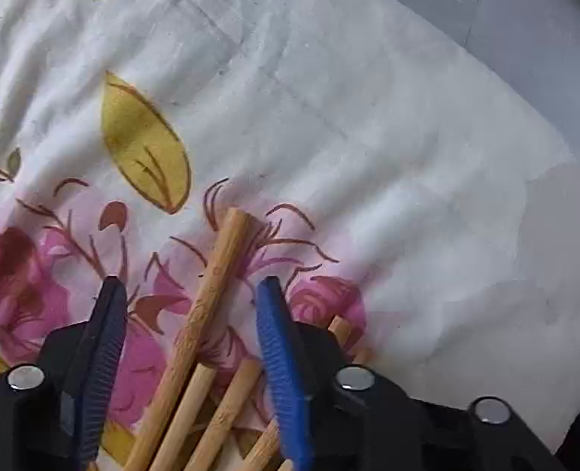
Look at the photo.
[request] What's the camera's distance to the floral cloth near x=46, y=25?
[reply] 13.7 centimeters
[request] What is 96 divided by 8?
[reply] 12
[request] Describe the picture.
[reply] A robot gripper with black and blue fingers is held over several thin wooden sticks lying on a white cloth with a pink and yellow floral print.
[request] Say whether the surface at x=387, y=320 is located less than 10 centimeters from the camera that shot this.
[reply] No
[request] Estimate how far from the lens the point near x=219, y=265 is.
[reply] 15.2 centimeters
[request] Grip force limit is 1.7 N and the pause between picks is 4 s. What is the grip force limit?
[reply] 1.7 N
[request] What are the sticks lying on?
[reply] a floral cloth
